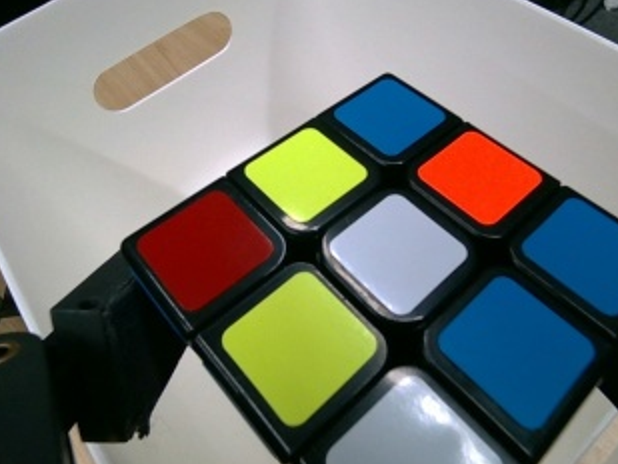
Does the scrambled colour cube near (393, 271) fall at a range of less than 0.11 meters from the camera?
Yes.

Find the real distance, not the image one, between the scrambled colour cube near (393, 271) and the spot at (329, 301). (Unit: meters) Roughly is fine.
Roughly 0.01 meters.

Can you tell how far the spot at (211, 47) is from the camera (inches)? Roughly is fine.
Roughly 16 inches.

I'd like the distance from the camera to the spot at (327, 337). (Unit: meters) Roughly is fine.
Roughly 0.06 meters.

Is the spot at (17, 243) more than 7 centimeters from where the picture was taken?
Yes.

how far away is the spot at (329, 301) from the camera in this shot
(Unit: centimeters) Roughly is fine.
Roughly 7 centimeters.

